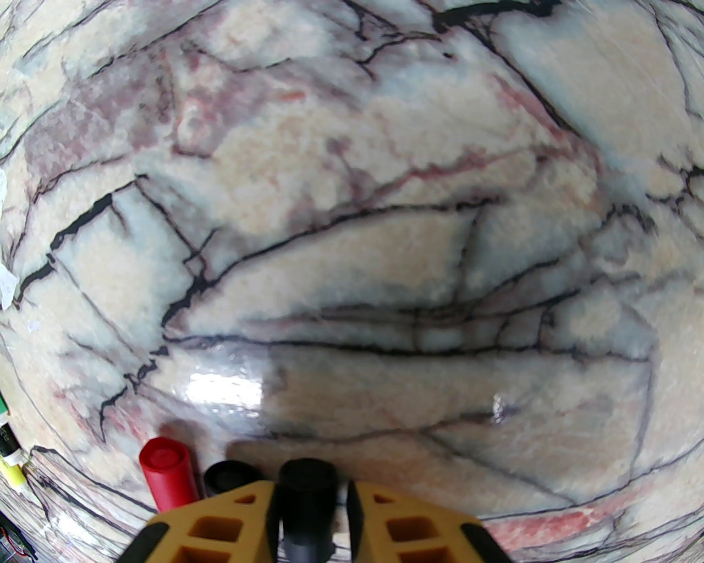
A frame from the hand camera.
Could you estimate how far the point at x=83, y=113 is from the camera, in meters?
Approximately 0.084 m.
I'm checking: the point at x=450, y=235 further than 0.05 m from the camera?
Yes.
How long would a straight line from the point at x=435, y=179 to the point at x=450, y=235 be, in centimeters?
Approximately 1.2 cm.
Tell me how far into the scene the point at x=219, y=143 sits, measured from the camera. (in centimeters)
Approximately 7.7 cm.
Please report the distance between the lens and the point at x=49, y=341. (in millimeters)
Approximately 109 mm.
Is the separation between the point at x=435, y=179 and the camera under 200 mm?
Yes.
